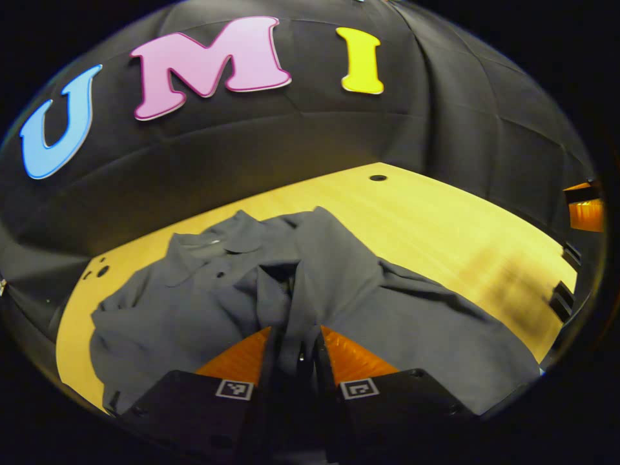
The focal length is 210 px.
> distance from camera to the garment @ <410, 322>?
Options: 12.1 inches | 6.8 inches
6.8 inches
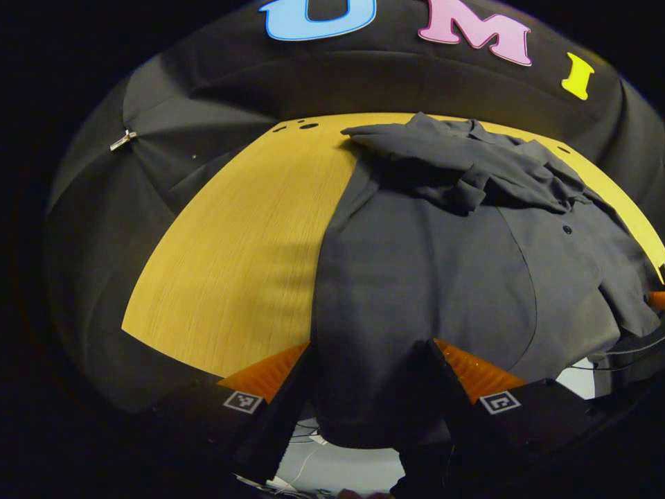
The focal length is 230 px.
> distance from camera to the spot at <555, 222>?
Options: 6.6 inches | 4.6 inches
6.6 inches
